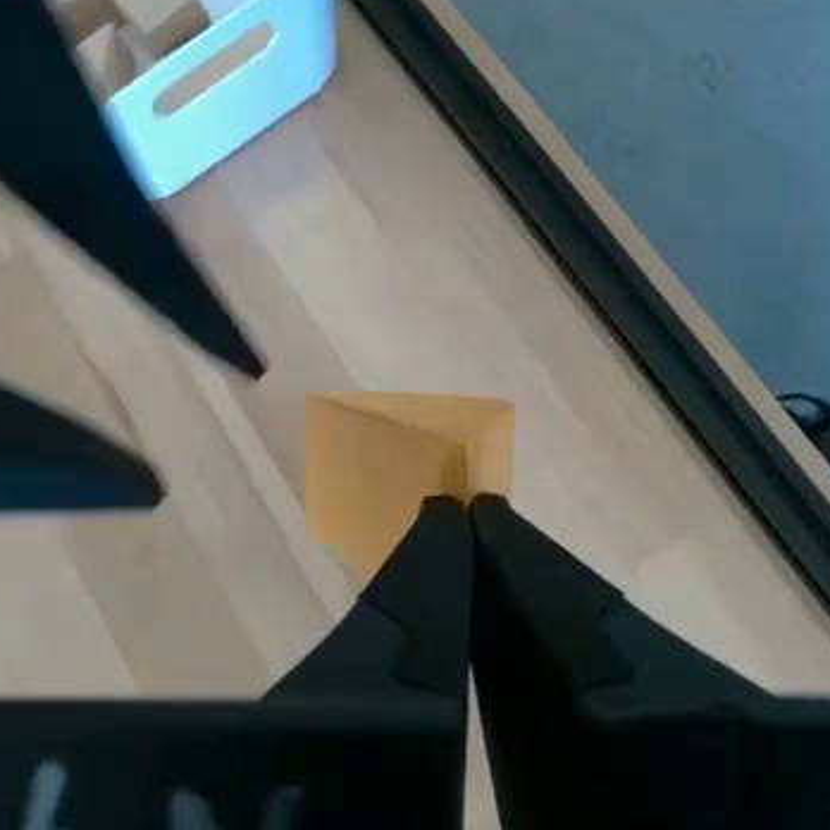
Operator: Am I supposed to move up or down in my camera frame to point at the tan block at (172, 17)?
Robot: up
Operator: Estimate the sideways and vertical offset of the orange block at (399, 447) from the gripper's line of sight.
Robot: 7 millimetres to the left / 2 millimetres up
Operator: What's the approach distance from the fingertips to the tan block at (172, 17)?
Robot: 281 millimetres
Operator: Can you see if the tan block at (172, 17) is left of the fingertips?
Robot: yes
Operator: How far is the orange block at (399, 447) from where the picture was taken?
Robot: 130 millimetres
